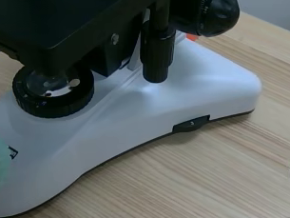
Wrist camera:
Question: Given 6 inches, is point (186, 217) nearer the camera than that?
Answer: No.

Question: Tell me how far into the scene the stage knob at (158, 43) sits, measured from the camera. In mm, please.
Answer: Roughly 289 millimeters.

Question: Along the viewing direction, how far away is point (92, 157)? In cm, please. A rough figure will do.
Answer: It's 33 centimeters away.

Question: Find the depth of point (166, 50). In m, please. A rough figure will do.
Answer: It's roughly 0.29 meters from the lens.

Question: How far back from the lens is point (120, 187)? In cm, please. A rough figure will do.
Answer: It's about 34 centimeters away.

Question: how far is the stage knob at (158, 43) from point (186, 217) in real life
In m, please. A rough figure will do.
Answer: Somewhere around 0.15 meters.

